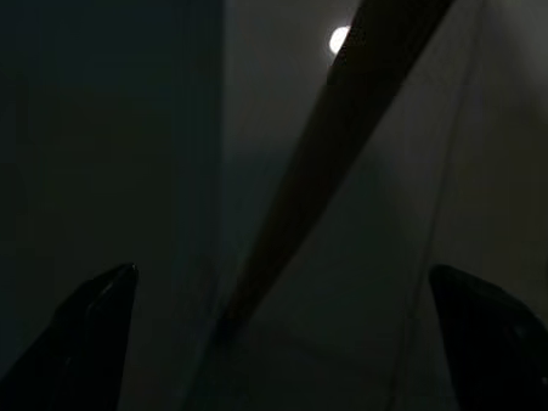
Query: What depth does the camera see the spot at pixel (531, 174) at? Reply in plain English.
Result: Estimated at 892 mm.
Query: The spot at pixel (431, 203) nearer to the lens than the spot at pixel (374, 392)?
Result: no
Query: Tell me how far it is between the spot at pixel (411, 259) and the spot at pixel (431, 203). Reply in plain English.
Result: 114 mm
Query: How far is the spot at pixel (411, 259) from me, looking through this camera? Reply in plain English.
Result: Somewhere near 793 mm.
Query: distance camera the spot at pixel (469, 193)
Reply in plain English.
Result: Estimated at 861 mm.
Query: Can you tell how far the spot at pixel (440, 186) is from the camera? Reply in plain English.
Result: Around 860 mm.
